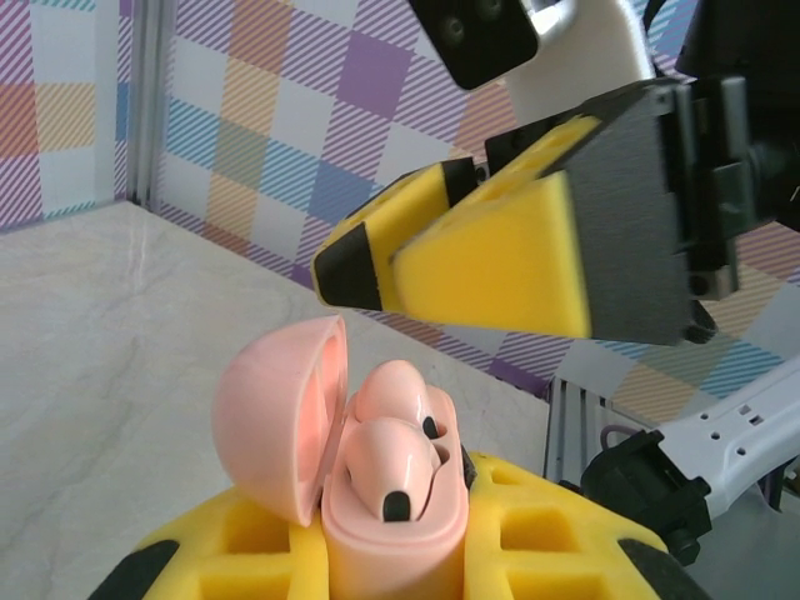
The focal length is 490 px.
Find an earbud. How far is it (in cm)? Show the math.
Pixel: (393, 461)
Edges: (372, 513), (404, 421)
Size in pixels = √((404 − 372)² + (513 − 421)²) = 97 px
Physical size ≈ 1.3 cm
Distance = focal length × physical size ÷ size in pixels = 490 × 1.3 ÷ 97 = 6.6 cm
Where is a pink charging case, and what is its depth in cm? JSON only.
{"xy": [284, 421], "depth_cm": 5.9}
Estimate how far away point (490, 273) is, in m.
0.10
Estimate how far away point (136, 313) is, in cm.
55.9
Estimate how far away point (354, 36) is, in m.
0.64
